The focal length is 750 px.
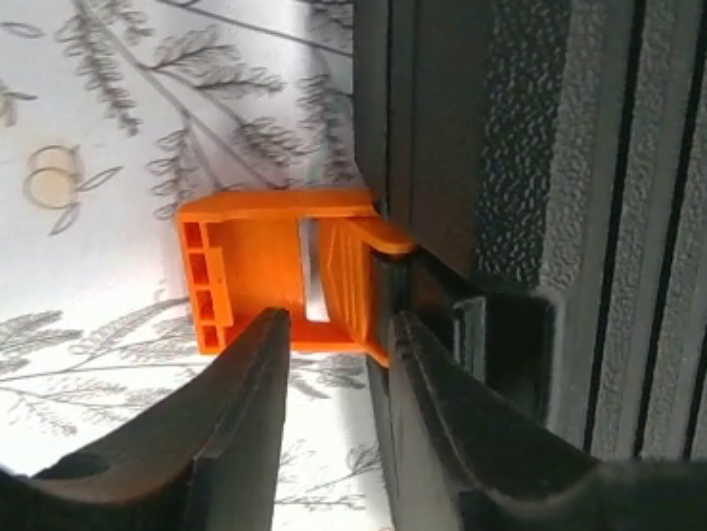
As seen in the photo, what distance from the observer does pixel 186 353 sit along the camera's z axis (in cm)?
17.8

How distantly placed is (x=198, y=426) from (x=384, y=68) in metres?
0.076

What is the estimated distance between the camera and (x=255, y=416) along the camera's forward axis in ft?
0.321

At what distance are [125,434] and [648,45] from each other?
85 millimetres

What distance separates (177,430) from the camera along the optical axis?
87 mm

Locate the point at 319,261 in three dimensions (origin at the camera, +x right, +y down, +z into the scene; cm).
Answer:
(-0.8, -0.1, 17.5)

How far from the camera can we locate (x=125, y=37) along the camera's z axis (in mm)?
140

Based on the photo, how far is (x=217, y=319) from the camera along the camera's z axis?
0.539 feet

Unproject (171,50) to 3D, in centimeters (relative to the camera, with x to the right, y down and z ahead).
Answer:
(-3.6, -4.2, 14.4)

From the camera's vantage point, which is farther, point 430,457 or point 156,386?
point 156,386

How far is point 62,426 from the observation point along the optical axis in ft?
0.578

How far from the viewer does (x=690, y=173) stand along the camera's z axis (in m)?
0.117

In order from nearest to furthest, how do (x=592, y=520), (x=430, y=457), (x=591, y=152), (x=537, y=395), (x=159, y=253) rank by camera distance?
1. (x=592, y=520)
2. (x=430, y=457)
3. (x=591, y=152)
4. (x=537, y=395)
5. (x=159, y=253)

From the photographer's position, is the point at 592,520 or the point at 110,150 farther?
the point at 110,150

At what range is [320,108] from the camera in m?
0.160

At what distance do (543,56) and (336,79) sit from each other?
6.7 cm

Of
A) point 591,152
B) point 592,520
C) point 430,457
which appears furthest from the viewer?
point 591,152

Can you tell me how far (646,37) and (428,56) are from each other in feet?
0.110

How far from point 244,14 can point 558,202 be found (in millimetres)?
74

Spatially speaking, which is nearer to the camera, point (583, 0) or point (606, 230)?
point (583, 0)

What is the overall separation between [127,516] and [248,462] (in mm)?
47

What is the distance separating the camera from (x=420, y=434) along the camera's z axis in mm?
92

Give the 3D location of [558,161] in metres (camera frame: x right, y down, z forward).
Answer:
(0.030, -0.015, 0.108)
